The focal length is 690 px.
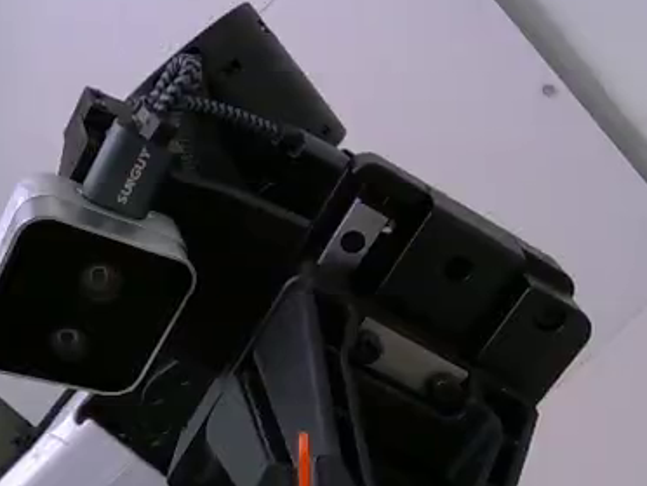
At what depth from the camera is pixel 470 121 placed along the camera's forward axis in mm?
836

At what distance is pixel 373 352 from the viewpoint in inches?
6.03

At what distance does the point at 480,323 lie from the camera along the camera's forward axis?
6.62 inches

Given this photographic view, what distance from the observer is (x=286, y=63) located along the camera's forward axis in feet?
0.774

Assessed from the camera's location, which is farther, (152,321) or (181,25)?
(181,25)

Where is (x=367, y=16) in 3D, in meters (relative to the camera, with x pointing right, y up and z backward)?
(0.051, 0.263, -0.797)

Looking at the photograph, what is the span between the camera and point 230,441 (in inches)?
5.99

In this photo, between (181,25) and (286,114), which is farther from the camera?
(181,25)

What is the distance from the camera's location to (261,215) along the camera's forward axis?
0.175 m

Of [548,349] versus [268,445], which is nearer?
[268,445]

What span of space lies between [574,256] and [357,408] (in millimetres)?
816

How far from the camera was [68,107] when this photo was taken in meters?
0.780

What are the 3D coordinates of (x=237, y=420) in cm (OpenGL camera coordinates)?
(-1.9, -4.0, -15.2)

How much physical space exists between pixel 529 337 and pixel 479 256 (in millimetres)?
22

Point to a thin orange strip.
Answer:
(301, 460)

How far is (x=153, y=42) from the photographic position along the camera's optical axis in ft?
2.546

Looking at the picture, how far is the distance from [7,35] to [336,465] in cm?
80.4

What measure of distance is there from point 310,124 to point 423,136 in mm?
618
